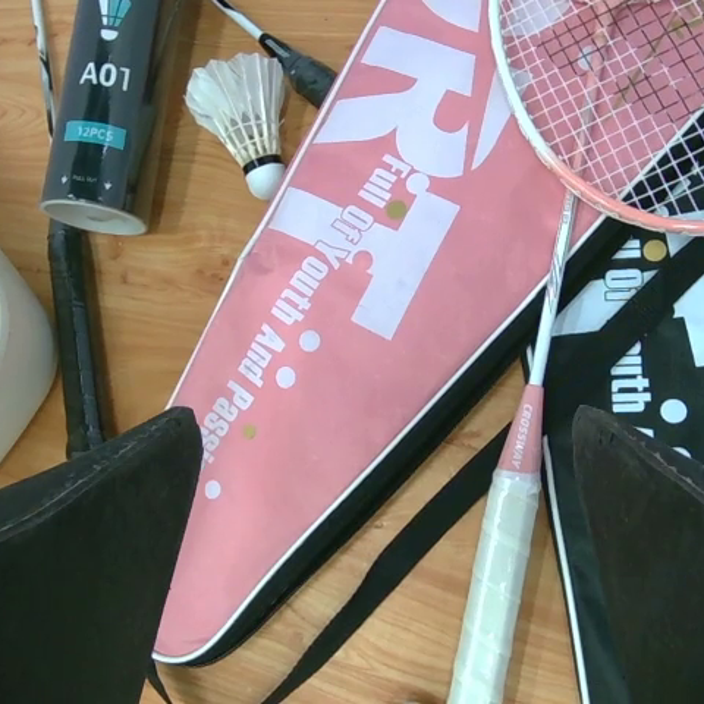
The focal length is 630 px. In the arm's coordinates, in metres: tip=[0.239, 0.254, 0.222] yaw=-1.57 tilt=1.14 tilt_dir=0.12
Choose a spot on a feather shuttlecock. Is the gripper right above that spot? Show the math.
Feather shuttlecock: at (235, 88)
Where the gripper would land: (482, 472)
Offset right in the image ≈ -0.131 m
Offset up in the image ≈ 0.228 m
Image right, in the arm's axes = (cos(yaw), sin(yaw)) = (cos(-1.57), sin(-1.57)) = (0.001, -1.000)
Image up, in the arm's axes = (-sin(yaw), cos(yaw)) = (1.000, 0.001)
Move = offset right × image right + offset up × image up = -0.131 × (0.001, -1.000) + 0.228 × (1.000, 0.001) = (0.228, 0.131) m
Goal = tip + move = (0.239, 0.254) + (0.228, 0.131) = (0.467, 0.385) m
Distance to move = √(0.228² + 0.131²) = 0.263 m
Lined up (within 0.02 m)? 0.263 ≥ 0.02, so no
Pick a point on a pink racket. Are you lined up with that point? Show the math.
Pink racket: at (675, 113)
Where the gripper would land: (482, 472)
Offset right in the image ≈ 0.113 m
Offset up in the image ≈ 0.177 m
Image right, in the arm's axes = (cos(yaw), sin(yaw)) = (cos(-1.57), sin(-1.57)) = (0.001, -1.000)
Image up, in the arm's axes = (-sin(yaw), cos(yaw)) = (1.000, 0.001)
Move = offset right × image right + offset up × image up = 0.113 × (0.001, -1.000) + 0.177 × (1.000, 0.001) = (0.177, -0.113) m
Goal = tip + move = (0.239, 0.254) + (0.177, -0.113) = (0.416, 0.141) m
Distance to move = √(0.177² + (-0.113)²) = 0.210 m
Lined up (within 0.02 m)? 0.210 ≥ 0.02, so no
